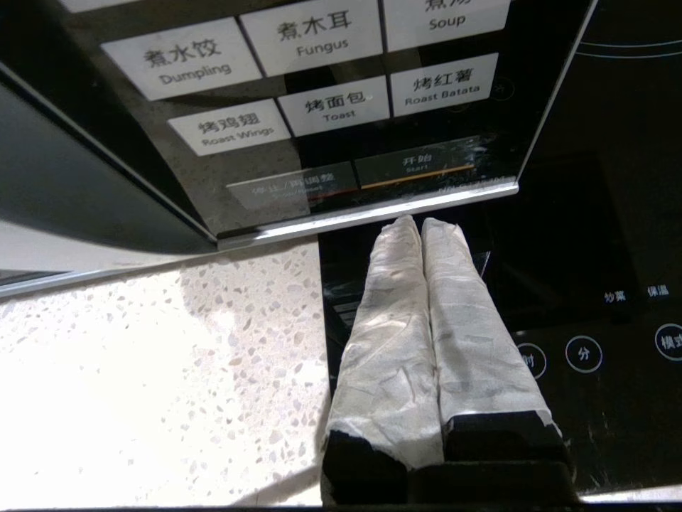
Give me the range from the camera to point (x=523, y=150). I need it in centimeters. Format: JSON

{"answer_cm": 13.1}

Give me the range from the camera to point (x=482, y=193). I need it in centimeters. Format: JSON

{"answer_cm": 15.0}

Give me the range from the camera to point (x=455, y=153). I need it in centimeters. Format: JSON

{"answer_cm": 12.6}

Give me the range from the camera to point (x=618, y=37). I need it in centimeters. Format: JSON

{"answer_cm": 19.0}

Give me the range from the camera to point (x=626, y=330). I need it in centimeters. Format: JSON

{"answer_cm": 15.2}

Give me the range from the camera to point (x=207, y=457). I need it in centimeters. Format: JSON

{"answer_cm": 17.0}

